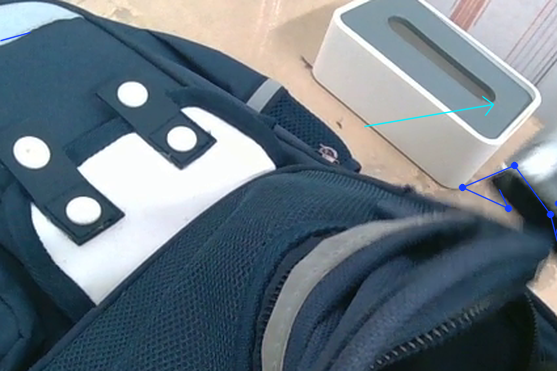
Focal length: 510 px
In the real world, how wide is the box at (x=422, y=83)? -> 0.18 metres.
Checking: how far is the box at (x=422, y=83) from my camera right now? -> 0.42 metres.
